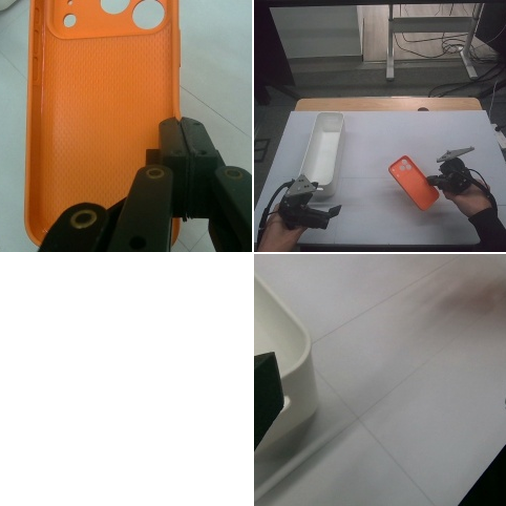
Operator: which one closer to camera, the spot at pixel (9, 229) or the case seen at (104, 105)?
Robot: The case seen at (104, 105), by the look of it.
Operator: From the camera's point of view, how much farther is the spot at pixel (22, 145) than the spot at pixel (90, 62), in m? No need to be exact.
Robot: 0.12 m, approximately.
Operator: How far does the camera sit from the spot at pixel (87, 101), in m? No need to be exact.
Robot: Roughly 0.11 m from the viewpoint.
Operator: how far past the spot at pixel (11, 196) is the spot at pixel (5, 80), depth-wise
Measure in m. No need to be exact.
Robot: I'd say 0.05 m.
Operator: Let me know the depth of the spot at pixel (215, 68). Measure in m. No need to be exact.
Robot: Its depth is about 0.19 m.
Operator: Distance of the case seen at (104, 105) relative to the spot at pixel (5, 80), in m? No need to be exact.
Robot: Around 0.20 m, point to point.
